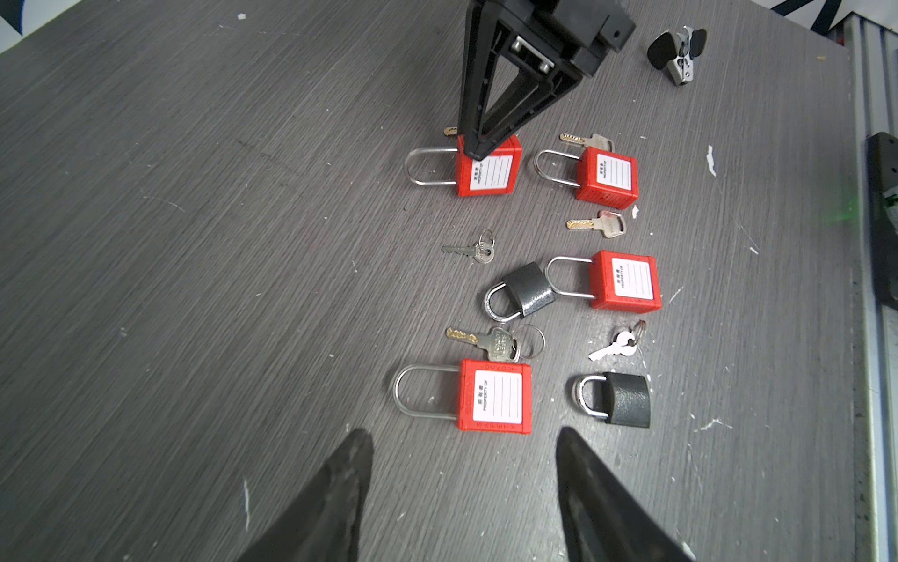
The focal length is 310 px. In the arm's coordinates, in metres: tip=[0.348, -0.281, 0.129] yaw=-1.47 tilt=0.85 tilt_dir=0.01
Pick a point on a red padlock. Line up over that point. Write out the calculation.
Red padlock: pixel (494, 385)
Going straight down, the gripper lands at: (438, 424)
Offset right in the picture ≈ 0.033 m
Offset up in the picture ≈ 0.022 m
Picture right, in the arm's axes = (cos(yaw), sin(yaw)) = (cos(-1.47), sin(-1.47)) = (0.101, -0.995)
Picture up, in the arm's axes = (-sin(yaw), cos(yaw)) = (0.995, 0.101)
Move = offset right * picture right + offset up * picture up = 0.033 * (0.101, -0.995) + 0.022 * (0.995, 0.101) = (0.025, -0.031) m
Target = tip + move = (0.348, -0.281) + (0.025, -0.031) = (0.373, -0.312) m
Length of the move = sqrt(0.025^2 + (-0.031)^2) = 0.040 m
Lined up already (within 0.02 m)? 0.040 >= 0.02, so no
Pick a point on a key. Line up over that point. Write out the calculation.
Key: pixel (622, 348)
Going straight down, the gripper lands at: (438, 424)
Offset right in the picture ≈ 0.137 m
Offset up in the picture ≈ 0.047 m
Picture right, in the arm's axes = (cos(yaw), sin(yaw)) = (cos(-1.47), sin(-1.47)) = (0.101, -0.995)
Picture up, in the arm's axes = (-sin(yaw), cos(yaw)) = (0.995, 0.101)
Move = offset right * picture right + offset up * picture up = 0.137 * (0.101, -0.995) + 0.047 * (0.995, 0.101) = (0.061, -0.132) m
Target = tip + move = (0.348, -0.281) + (0.061, -0.132) = (0.409, -0.413) m
Length of the move = sqrt(0.061^2 + (-0.132)^2) = 0.145 m
Lined up already (within 0.02 m)? 0.145 >= 0.02, so no
